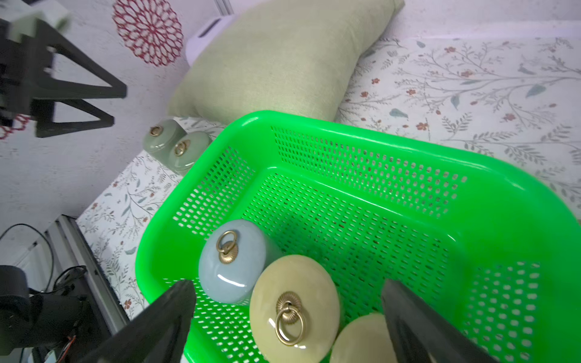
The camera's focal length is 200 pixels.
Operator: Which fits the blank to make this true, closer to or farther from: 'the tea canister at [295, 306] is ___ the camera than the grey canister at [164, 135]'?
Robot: closer to
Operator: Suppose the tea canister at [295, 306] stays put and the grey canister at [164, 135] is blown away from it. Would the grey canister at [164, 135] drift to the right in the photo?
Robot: no
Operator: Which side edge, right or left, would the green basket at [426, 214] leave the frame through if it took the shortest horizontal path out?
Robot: right
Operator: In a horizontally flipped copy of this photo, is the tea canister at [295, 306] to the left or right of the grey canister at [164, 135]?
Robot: left
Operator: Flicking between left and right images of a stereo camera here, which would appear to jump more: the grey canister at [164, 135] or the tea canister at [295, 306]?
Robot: the tea canister
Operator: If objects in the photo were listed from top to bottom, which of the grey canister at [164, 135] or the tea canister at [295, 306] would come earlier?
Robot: the grey canister
